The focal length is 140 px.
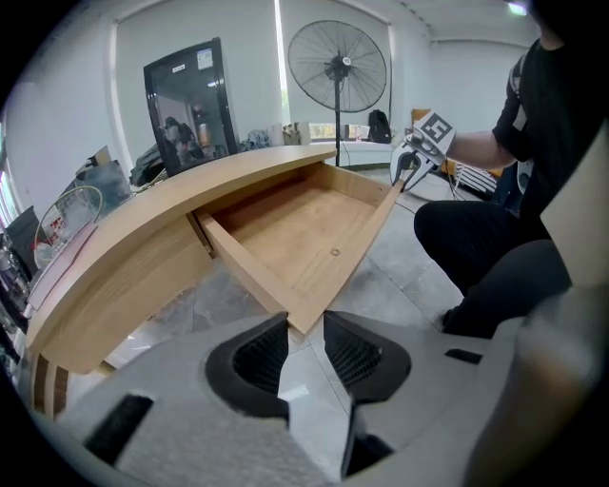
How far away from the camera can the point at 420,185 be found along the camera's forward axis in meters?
1.298

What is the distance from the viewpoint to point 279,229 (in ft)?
0.742

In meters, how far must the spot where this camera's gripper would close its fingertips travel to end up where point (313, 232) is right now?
0.134

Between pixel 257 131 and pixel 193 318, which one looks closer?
pixel 193 318

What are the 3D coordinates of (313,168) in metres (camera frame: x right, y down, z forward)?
(0.030, -0.212, 0.393)

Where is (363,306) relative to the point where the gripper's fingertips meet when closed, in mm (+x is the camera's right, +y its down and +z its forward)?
(210, 187, 365)

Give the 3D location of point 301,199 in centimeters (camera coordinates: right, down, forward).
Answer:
(-0.5, -9.1, 30.3)

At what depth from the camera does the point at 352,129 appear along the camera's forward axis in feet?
5.449

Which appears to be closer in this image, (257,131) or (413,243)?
(413,243)

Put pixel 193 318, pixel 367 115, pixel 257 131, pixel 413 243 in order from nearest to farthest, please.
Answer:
pixel 193 318, pixel 413 243, pixel 257 131, pixel 367 115

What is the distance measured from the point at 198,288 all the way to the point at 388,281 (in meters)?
0.857

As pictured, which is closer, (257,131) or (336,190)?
(336,190)

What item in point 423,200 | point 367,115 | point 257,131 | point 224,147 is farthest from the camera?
point 367,115

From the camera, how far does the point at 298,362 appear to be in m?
0.365

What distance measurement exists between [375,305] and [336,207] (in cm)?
40.6

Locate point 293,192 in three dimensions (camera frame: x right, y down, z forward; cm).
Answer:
(-2.3, -11.4, 32.7)

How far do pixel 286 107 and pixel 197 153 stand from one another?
133.2cm

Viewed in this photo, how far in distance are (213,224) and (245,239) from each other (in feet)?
0.193

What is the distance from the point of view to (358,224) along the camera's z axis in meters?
0.251

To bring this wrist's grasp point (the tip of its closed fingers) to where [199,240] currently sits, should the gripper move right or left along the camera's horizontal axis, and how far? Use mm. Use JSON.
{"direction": "left", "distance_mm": 174}

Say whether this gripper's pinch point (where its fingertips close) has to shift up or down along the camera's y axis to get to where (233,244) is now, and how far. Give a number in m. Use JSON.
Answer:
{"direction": "up", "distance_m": 0.050}

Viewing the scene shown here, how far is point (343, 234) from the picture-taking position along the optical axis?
0.227 m

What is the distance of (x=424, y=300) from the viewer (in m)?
0.443

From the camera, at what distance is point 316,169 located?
389mm

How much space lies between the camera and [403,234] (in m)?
0.752

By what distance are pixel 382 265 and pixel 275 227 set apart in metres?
0.568

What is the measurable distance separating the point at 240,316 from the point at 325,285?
1.660 feet
